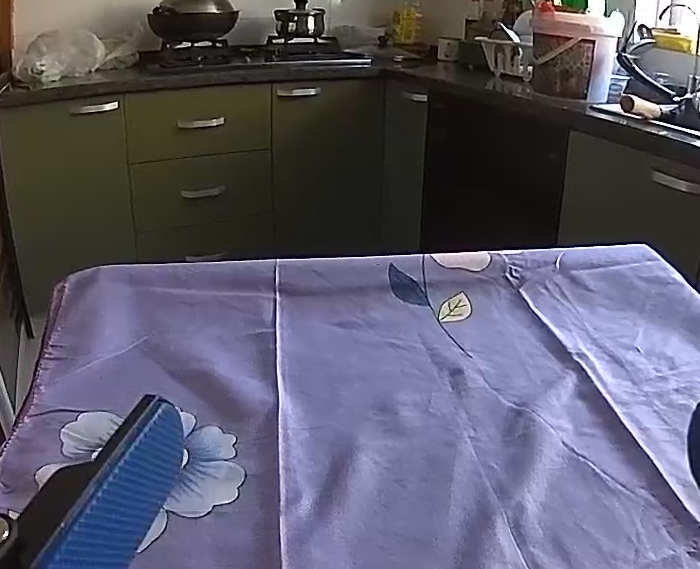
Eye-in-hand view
<question>Guess how far pixel (25,113) is from the lens.</question>
<answer>About 1.57 m.</answer>
<question>From the camera, how far is pixel (210,319)?</question>
<answer>About 0.55 m.</answer>
<question>At what distance from the camera does pixel (483,116) appear?</question>
<answer>About 1.54 m.</answer>
<question>What distance is pixel (150,436) from the camera at?</question>
<answer>About 0.11 m.</answer>
<question>Which one is less deep in the scene, pixel (670,9) or pixel (416,440)?</question>
<answer>Pixel (416,440).</answer>
<question>Estimate the camera's range to pixel (207,72).</question>
<answer>About 1.76 m.</answer>
<question>How far is pixel (207,72) away from pixel (483,116)?</question>
<answer>About 0.84 m.</answer>
<question>Work out how far pixel (150,436) is from pixel (25,113).</question>
<answer>About 1.81 m.</answer>
